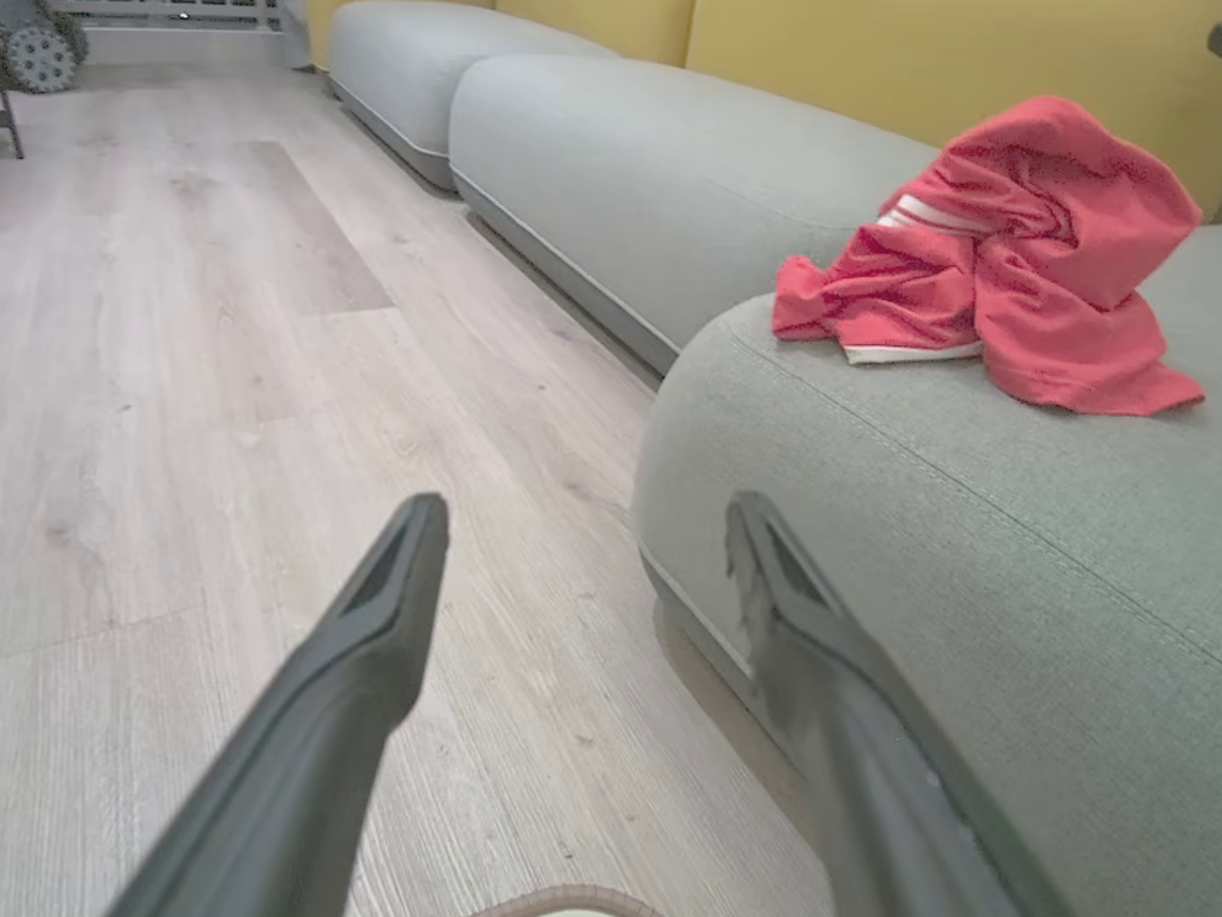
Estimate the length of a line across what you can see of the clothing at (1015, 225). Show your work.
Real span ≈ 16.9 cm
Endpoints: (984, 362), (1046, 96)
Apparent span = √((1046 - 984)² + (362 - 96)²) = 273 px
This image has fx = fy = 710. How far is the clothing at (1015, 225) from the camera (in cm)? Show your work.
Distance = focal length · real span / apparent span = 710 · 16.9 / 273 = 44.0 cm
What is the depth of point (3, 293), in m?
1.168
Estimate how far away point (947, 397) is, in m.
0.455
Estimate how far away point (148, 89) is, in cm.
251.4
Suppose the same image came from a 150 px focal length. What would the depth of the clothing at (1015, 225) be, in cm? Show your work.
Distance = focal length · real span / apparent span = 150 · 16.9 / 273 = 9.3 cm
